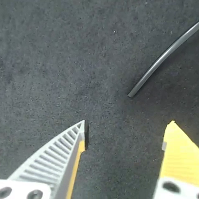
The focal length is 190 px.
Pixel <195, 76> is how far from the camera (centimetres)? 16.0
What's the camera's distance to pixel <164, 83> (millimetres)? 163
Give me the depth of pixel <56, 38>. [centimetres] 15.8
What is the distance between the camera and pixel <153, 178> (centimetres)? 18.8
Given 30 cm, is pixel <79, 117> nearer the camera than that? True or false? true
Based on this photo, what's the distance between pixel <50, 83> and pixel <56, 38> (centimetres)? 3.9
